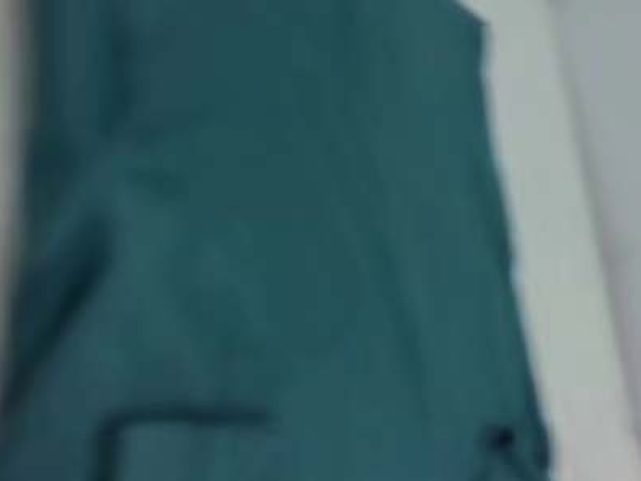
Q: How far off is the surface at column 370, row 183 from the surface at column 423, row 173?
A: 8.7 cm.
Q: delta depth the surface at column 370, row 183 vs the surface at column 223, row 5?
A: 9.5 cm.
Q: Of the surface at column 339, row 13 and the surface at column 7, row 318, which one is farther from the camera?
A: The surface at column 339, row 13.
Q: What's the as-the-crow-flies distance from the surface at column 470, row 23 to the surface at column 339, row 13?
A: 27.3 cm.
